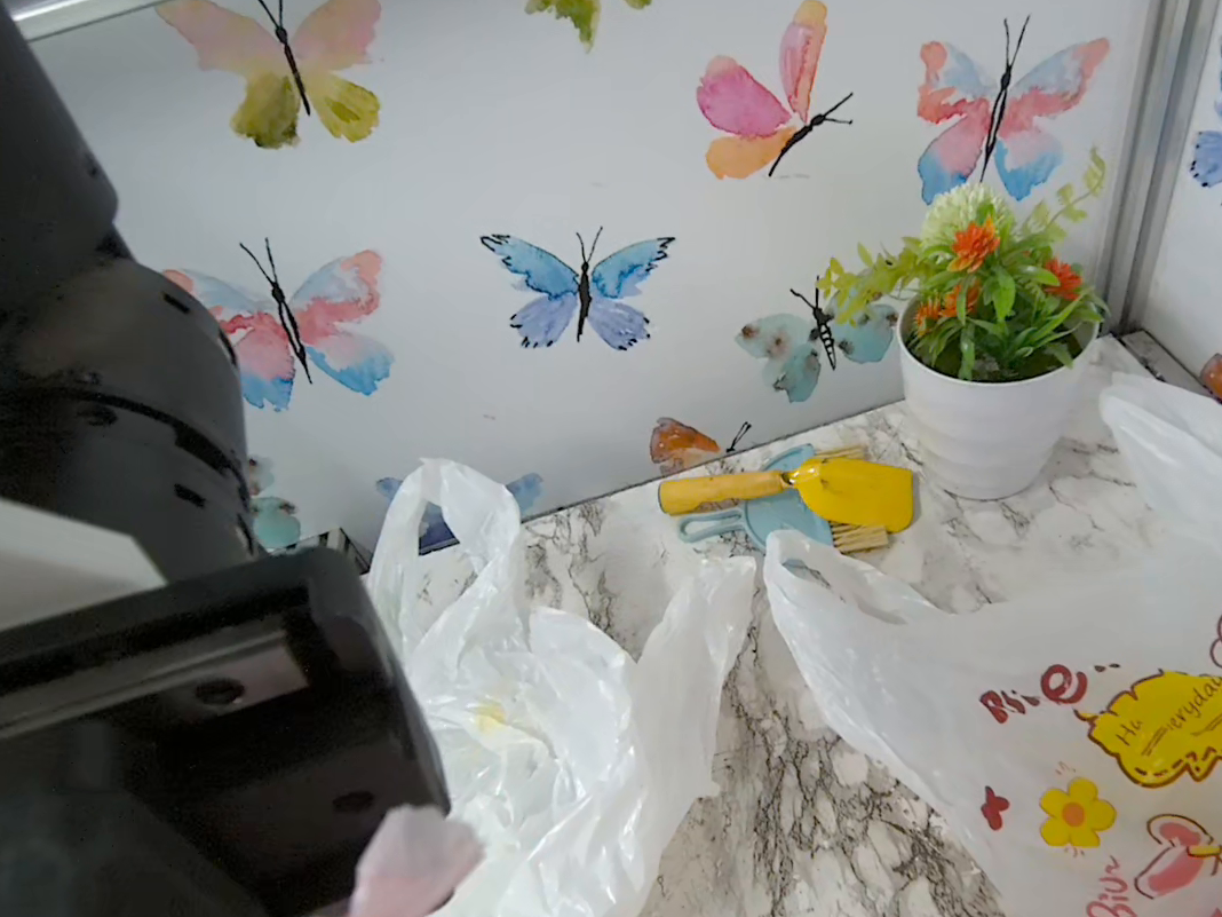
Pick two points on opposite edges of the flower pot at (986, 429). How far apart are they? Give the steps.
Actual size ≈ 10.6 cm
Opposite edges: (915, 425), (1074, 417)
Apparent size = √((1074 - 915)² + (425 - 417)²) = 159 px
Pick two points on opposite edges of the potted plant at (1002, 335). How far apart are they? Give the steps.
Actual size ≈ 16.9 cm
Opposite edges: (929, 210), (1061, 434)
Apparent size = √((1061 - 929)² + (434 - 210)²) = 260 px
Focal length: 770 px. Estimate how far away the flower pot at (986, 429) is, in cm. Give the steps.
Distance = focal length × actual size / apparent size = 770 × 10.6 / 159 = 51.3 cm
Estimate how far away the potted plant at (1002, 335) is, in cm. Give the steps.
Distance = focal length × actual size / apparent size = 770 × 16.9 / 260 = 50.0 cm
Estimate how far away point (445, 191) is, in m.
0.538
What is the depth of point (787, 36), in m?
0.520
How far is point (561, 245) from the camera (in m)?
0.580
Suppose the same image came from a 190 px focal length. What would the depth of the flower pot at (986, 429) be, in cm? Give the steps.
Distance = focal length × actual size / apparent size = 190 × 10.6 / 159 = 12.7 cm
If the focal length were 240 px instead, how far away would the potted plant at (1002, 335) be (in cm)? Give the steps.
Distance = focal length × actual size / apparent size = 240 × 16.9 / 260 = 15.6 cm
